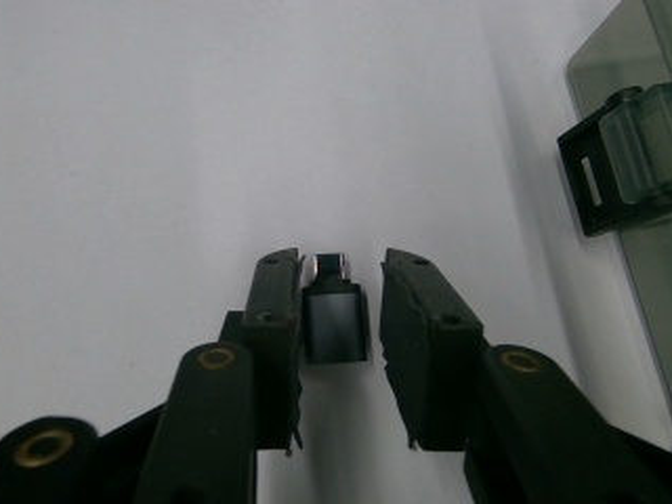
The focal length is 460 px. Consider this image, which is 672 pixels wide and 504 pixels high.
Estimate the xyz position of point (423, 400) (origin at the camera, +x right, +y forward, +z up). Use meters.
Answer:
(0.014, 0.073, -0.023)

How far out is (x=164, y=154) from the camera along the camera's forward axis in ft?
0.388

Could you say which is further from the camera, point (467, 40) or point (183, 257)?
point (467, 40)

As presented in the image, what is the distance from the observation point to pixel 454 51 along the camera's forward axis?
133 mm

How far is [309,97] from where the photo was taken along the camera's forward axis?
125 millimetres

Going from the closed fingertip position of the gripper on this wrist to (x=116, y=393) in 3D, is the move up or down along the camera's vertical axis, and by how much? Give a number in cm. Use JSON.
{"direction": "down", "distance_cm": 2.5}

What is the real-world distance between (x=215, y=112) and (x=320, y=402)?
0.081m

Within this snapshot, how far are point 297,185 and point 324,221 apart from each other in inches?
0.47

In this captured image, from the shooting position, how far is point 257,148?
0.121 meters

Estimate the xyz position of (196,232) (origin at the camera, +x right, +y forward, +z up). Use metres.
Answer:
(-0.036, 0.115, 0.005)

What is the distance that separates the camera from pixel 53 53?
0.399 feet

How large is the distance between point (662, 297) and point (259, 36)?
0.122 m

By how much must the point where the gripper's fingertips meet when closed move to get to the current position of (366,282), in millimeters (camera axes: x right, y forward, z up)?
(9, 3, 1)

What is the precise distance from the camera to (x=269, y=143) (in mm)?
121

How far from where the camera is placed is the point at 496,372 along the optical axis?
6.4cm

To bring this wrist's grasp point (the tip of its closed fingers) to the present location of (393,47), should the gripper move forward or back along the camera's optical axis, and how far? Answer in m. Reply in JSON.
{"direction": "forward", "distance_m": 0.019}

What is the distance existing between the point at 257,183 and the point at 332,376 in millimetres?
53

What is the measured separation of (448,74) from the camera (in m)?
0.131

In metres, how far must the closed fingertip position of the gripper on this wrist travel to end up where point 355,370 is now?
0.021

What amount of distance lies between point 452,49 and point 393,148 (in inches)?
1.40

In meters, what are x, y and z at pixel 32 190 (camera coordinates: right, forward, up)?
(-0.080, 0.113, 0.016)

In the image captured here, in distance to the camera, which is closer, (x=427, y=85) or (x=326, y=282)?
(x=326, y=282)

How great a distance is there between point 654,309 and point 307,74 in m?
0.105

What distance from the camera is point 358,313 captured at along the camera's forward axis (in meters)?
0.099

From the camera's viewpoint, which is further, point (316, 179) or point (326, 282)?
point (316, 179)
